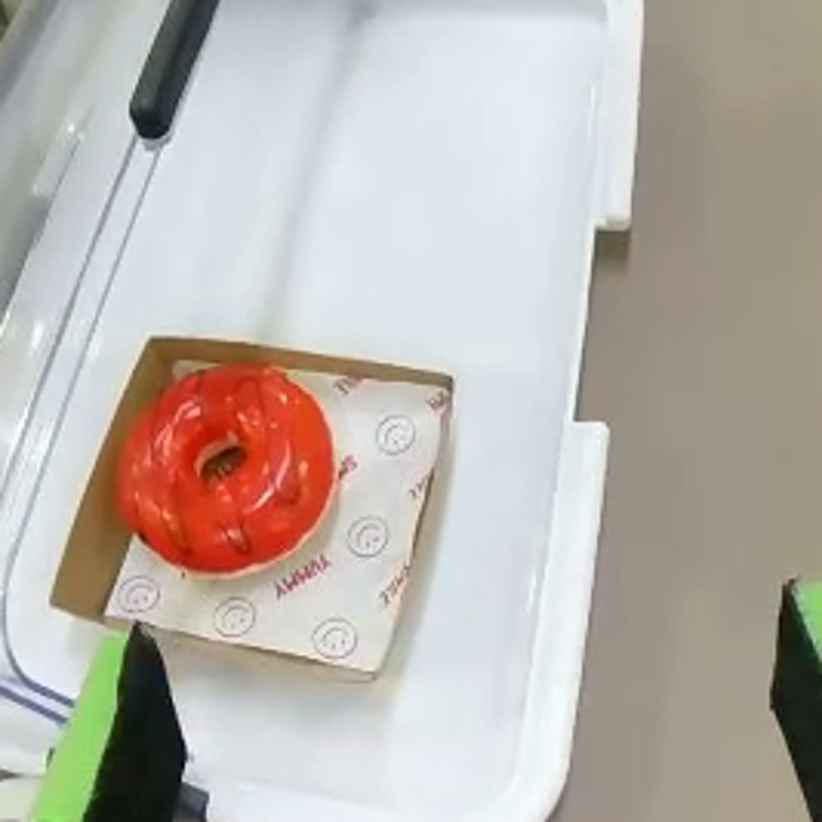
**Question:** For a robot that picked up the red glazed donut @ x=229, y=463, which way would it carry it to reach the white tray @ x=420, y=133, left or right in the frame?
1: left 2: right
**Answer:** 2

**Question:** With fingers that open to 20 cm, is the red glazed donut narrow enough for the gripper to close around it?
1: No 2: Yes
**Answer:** 2

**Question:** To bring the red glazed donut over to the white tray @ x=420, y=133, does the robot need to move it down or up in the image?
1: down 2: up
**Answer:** 2

